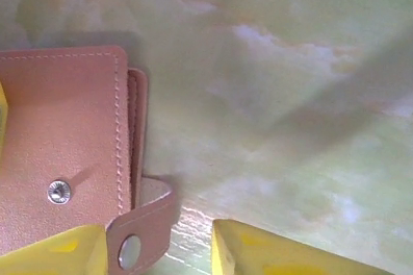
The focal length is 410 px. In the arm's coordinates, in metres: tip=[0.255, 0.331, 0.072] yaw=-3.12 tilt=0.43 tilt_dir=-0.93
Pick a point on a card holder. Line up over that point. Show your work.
Card holder: at (65, 133)
Where the gripper would land: (197, 166)
Gap right in the picture ≈ -0.048 m
Gap up in the picture ≈ 0.013 m
Picture right, in the arm's axes = (cos(yaw), sin(yaw)) = (cos(-3.12), sin(-3.12)) = (-1.000, -0.022)
Picture up, in the arm's axes = (-sin(yaw), cos(yaw)) = (0.022, -1.000)
Move = gap right × picture right + gap up × picture up = -0.048 × (-1.000, -0.022) + 0.013 × (0.022, -1.000) = (0.048, -0.012) m
New position = tip + move = (0.255, 0.331) + (0.048, -0.012) = (0.303, 0.319) m
Distance to move = √(0.048² + (-0.012)²) = 0.049 m
Lined up before moving (within 0.02 m)? 0.049 ≥ 0.02, so no
